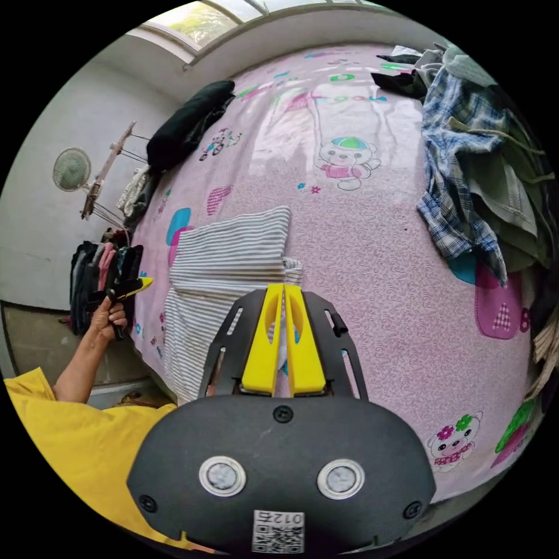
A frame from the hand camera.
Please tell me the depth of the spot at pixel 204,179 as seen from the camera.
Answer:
48.3 centimeters.
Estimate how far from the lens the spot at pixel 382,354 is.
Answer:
20.1 centimeters.
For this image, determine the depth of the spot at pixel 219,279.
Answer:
32.3 centimeters.
